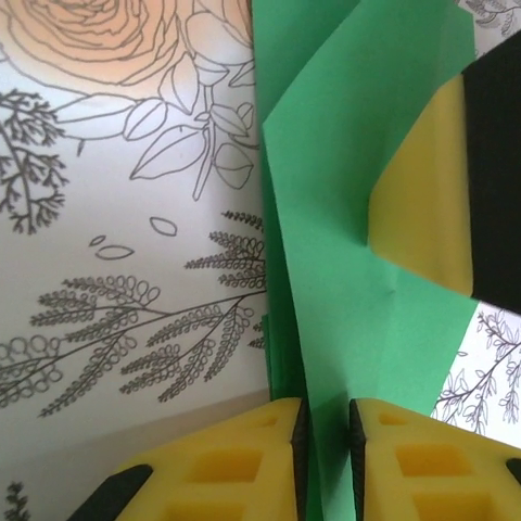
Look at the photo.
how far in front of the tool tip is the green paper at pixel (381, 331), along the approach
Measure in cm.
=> 2.4 centimetres.
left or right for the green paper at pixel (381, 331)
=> Right.
